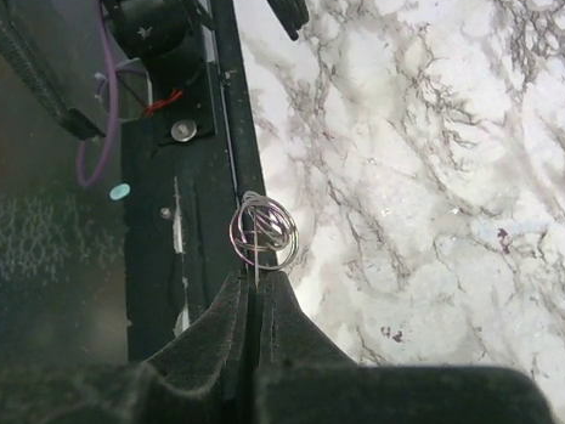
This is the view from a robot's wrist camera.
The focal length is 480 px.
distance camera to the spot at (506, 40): 21 inches.
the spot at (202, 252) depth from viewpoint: 19 inches.
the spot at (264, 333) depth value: 4 inches.
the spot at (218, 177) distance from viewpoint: 20 inches.
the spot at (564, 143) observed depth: 18 inches.
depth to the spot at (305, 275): 18 inches.
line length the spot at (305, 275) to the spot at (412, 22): 13 inches.
